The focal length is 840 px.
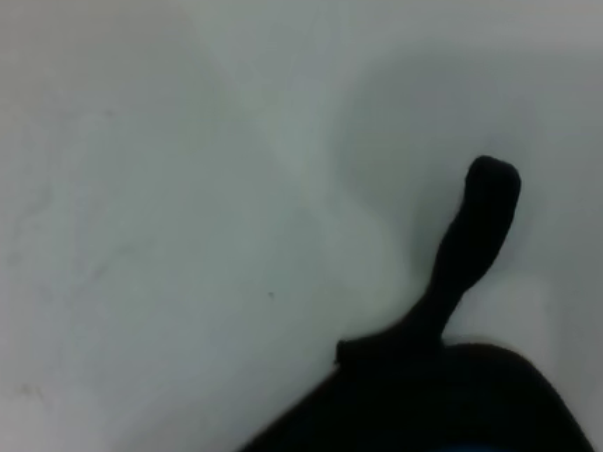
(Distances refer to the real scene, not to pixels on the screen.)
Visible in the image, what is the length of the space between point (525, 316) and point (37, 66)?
4.57 inches

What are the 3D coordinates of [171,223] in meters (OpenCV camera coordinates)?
(-0.027, -0.001, 0.172)

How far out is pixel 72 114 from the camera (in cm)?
16.9

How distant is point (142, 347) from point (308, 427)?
38 millimetres

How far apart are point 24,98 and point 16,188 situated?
1.8 centimetres

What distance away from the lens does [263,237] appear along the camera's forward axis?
176 millimetres

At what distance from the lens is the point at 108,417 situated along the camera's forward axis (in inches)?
6.50

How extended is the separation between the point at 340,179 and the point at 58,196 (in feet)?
0.19

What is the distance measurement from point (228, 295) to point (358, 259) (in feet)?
0.10

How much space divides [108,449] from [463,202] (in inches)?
3.57

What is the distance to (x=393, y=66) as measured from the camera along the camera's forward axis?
0.613ft

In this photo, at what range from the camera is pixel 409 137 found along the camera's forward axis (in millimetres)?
186

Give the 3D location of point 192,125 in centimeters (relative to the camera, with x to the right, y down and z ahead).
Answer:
(-2.3, -2.1, 17.5)

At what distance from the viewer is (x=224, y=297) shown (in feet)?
0.57

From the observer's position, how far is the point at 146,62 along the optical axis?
17.4cm

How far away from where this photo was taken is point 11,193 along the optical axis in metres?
0.17

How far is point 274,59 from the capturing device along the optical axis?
7.10 inches

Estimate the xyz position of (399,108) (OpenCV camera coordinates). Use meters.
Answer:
(0.021, -0.026, 0.186)
